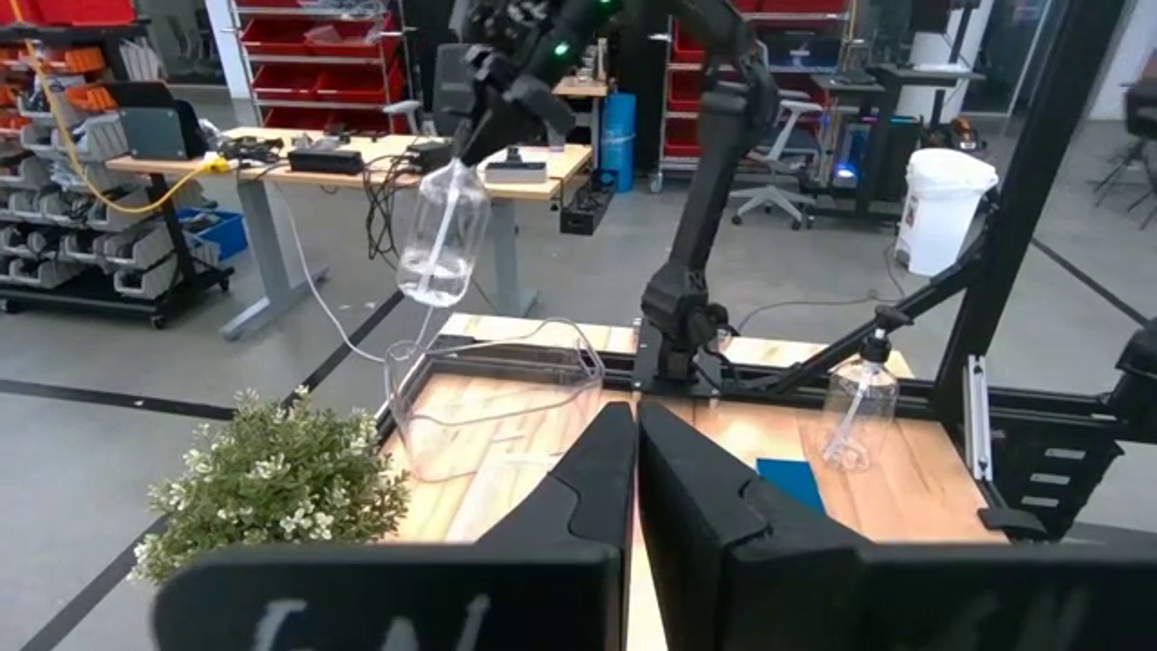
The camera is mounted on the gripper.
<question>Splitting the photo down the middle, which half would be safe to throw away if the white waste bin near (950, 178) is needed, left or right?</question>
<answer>Left</answer>
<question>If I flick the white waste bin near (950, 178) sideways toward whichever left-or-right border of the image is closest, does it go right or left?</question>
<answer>Right</answer>
